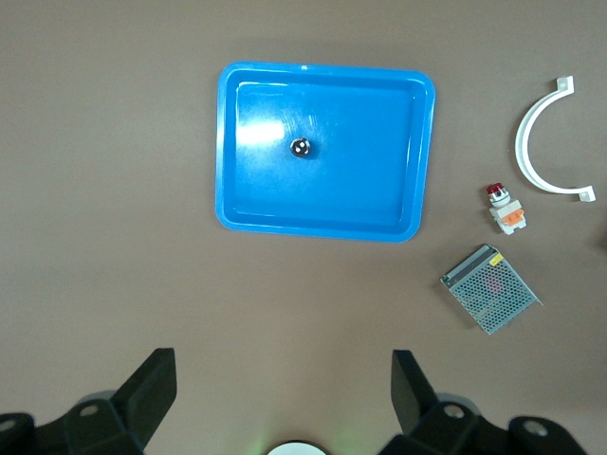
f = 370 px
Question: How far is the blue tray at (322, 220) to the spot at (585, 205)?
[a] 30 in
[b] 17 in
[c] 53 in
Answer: [b] 17 in

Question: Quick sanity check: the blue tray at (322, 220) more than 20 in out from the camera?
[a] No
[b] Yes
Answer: [b] Yes

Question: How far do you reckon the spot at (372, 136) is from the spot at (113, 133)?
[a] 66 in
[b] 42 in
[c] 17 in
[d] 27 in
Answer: [c] 17 in

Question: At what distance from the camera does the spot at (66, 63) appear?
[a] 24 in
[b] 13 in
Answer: [a] 24 in

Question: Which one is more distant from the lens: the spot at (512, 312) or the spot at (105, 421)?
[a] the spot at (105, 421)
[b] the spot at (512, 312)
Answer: [b] the spot at (512, 312)

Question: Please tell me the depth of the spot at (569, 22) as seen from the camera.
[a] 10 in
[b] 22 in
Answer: [b] 22 in

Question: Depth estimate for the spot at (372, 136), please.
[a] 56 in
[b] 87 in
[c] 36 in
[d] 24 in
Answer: [d] 24 in

